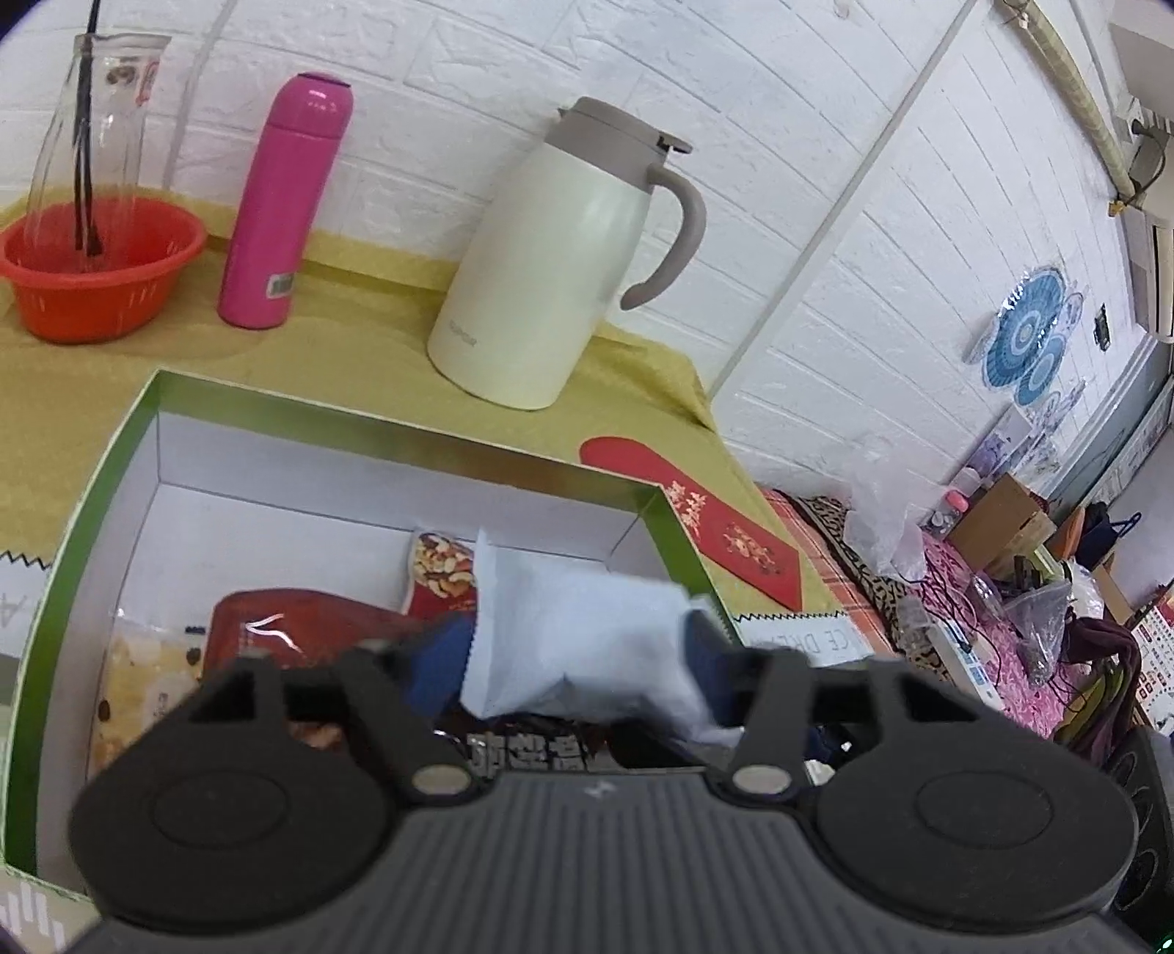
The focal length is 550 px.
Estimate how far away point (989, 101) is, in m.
0.472
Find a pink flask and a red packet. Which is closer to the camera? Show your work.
Pink flask: pixel (307, 120), depth ≈ 26.4 cm
Red packet: pixel (723, 534), depth ≈ 45.8 cm
Compare the depths: 26.4 < 45.8
Closer to the camera: pink flask
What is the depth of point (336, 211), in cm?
38.7
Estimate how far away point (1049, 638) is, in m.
0.891
